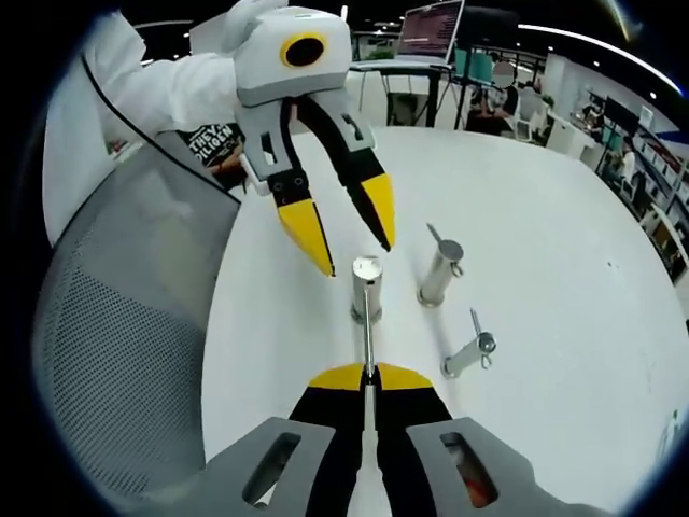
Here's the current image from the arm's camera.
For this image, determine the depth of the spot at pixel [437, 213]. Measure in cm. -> 26.9 cm
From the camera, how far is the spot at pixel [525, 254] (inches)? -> 8.9 in
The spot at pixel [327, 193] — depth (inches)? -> 11.8 in
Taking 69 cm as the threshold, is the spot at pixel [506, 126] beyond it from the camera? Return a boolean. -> true
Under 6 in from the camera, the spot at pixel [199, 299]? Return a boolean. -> false
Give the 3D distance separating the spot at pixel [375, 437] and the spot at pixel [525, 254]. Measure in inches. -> 10.1 in
